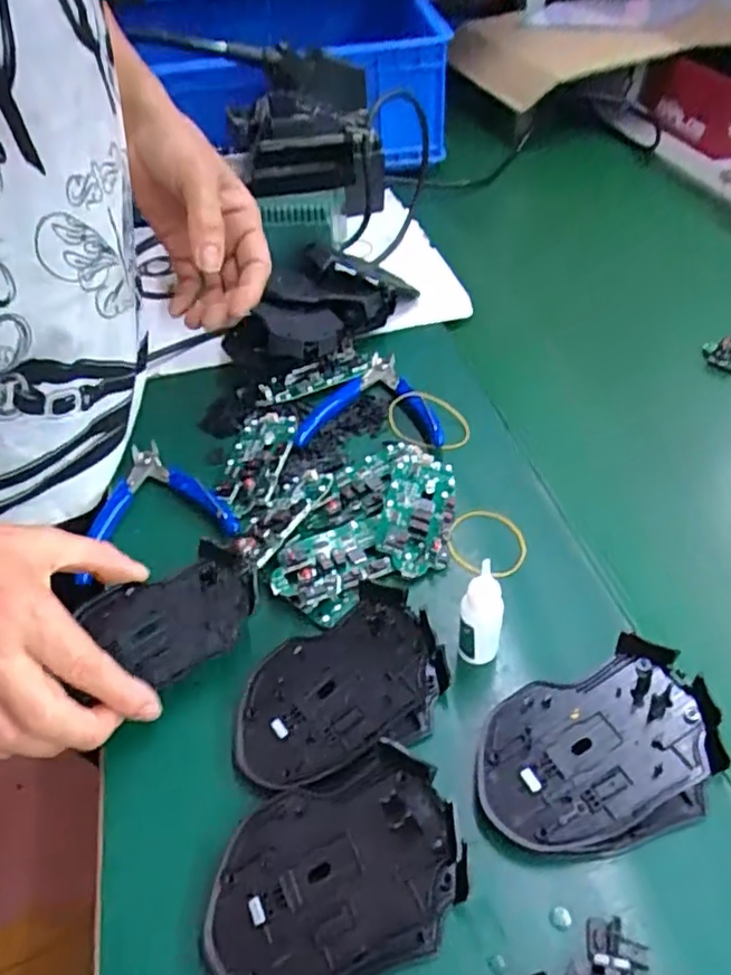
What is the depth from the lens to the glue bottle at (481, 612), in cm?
35.5
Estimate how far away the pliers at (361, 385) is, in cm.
52.4
